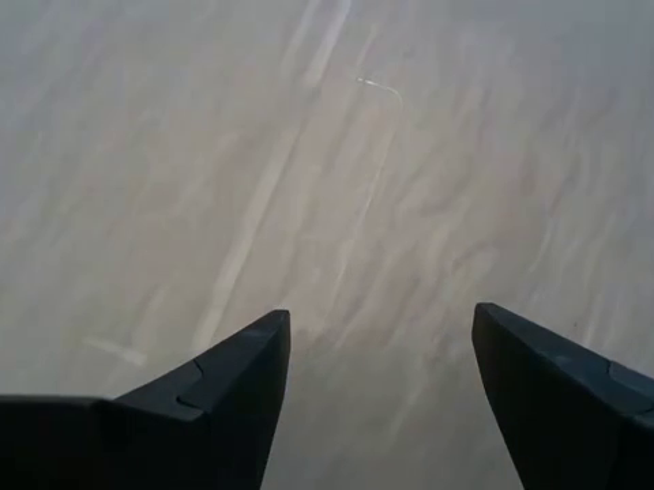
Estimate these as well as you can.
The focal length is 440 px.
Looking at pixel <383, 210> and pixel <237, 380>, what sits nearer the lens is pixel <237, 380>.
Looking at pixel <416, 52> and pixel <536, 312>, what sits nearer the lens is pixel <536, 312>.
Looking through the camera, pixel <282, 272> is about 138 millimetres away.
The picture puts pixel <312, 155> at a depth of 148 millimetres.
